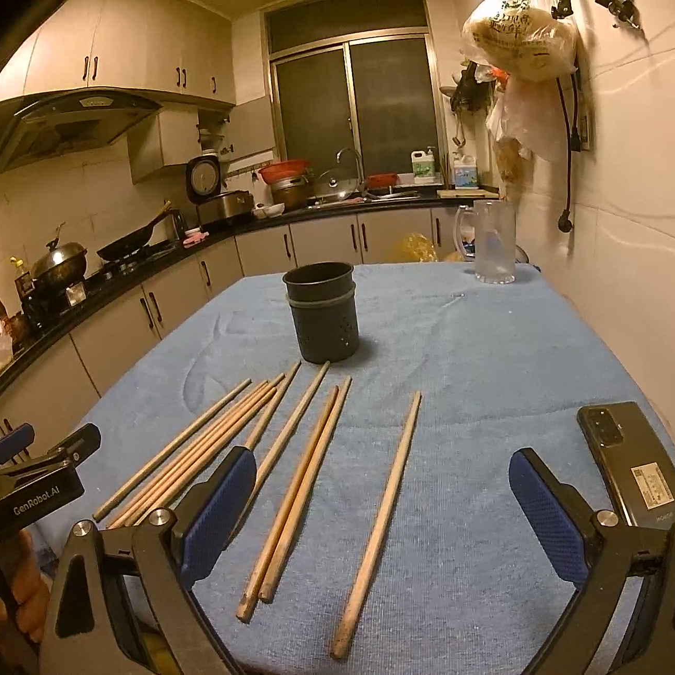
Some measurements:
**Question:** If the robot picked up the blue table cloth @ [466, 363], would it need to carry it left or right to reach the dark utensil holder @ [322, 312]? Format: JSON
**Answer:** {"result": "left"}

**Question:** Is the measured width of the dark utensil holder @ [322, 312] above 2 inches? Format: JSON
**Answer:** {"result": true}

